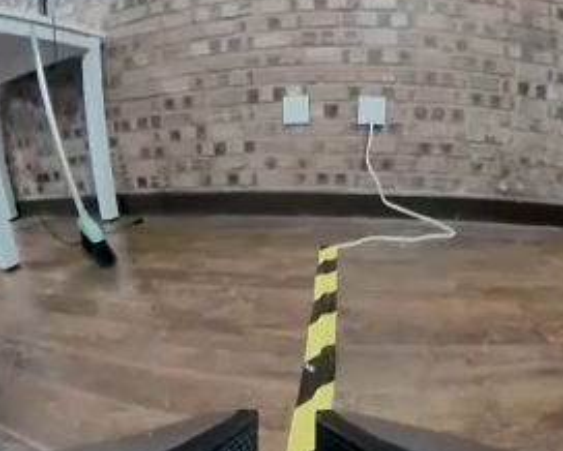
Can you see whether the surface at (532, 389) or the surface at (328, 263) is farther from the camera? Answer: the surface at (328, 263)
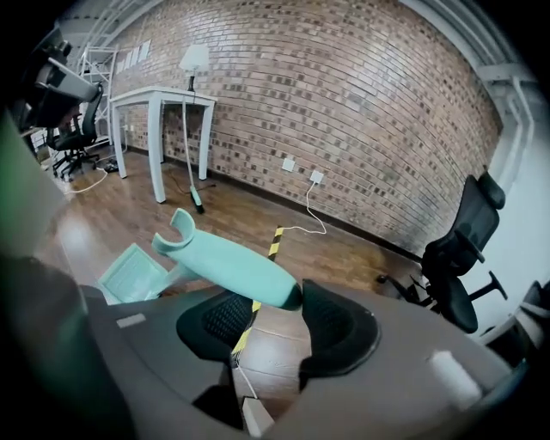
Can you see whether the surface at (186, 197) or the surface at (308, 111) is farther from the camera? Answer: the surface at (186, 197)
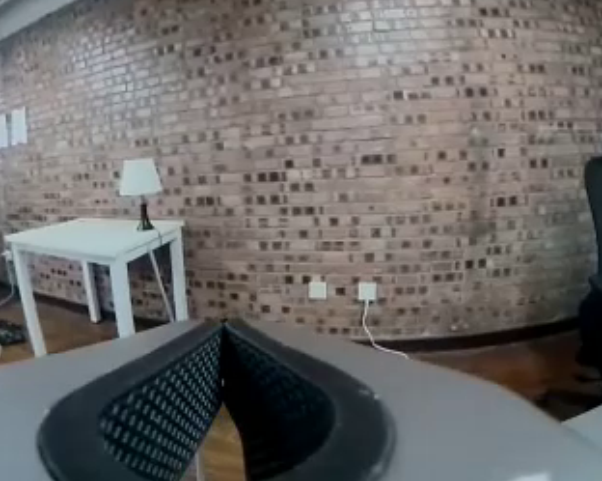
Can you see whether the surface at (325, 163) or the surface at (342, 333) is farther from the camera? Answer: the surface at (342, 333)
